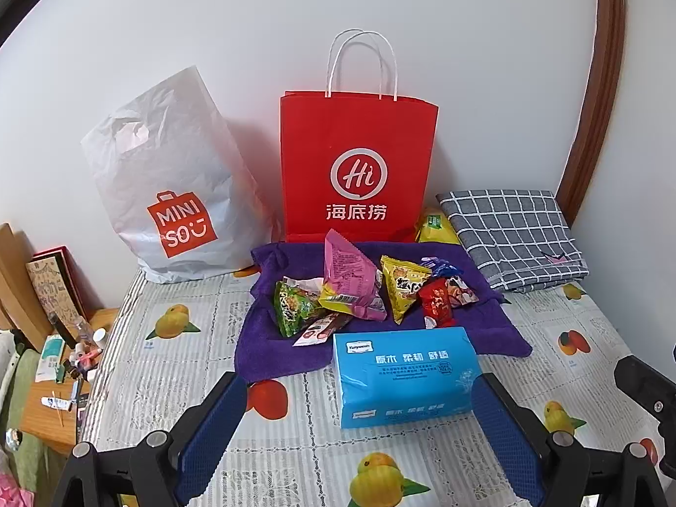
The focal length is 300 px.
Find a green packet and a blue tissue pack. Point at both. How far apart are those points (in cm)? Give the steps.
Green packet: at (291, 308), depth ≈ 36.2 cm
Blue tissue pack: at (404, 377), depth ≈ 28.4 cm
Difference in the image plane ≈ 14.1 cm
Depth difference = 36.2 − 28.4 = 7.8 cm
Straight-line distance = √(difference in the image plane² + depth difference²) = √(14.1² + 7.8²) = 16.1 cm
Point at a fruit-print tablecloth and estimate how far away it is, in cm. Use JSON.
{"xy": [286, 492], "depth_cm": 23.6}
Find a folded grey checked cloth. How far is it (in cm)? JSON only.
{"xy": [512, 237], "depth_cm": 55.2}
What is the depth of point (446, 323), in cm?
42.0
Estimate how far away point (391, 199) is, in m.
0.460
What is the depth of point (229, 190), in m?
0.363
